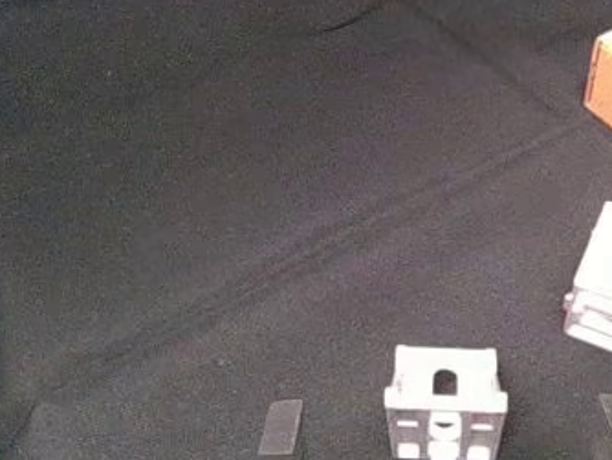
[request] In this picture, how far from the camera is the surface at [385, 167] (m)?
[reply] 0.323 m
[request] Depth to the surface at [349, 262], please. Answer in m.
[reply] 0.293 m
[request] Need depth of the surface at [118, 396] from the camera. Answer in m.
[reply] 0.270 m
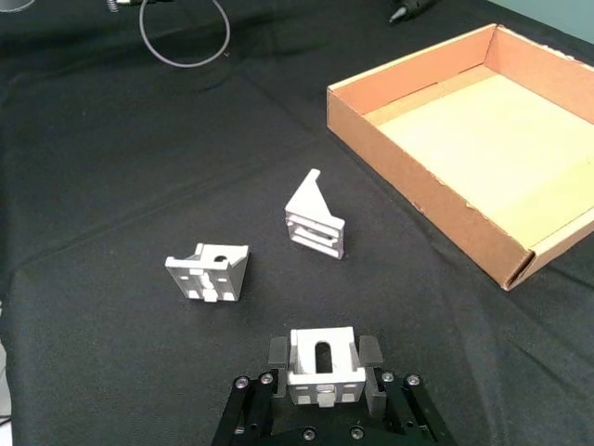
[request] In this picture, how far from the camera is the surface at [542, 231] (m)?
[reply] 0.252 m
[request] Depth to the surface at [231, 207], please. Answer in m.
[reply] 0.279 m
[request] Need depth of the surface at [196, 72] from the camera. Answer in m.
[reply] 0.400 m
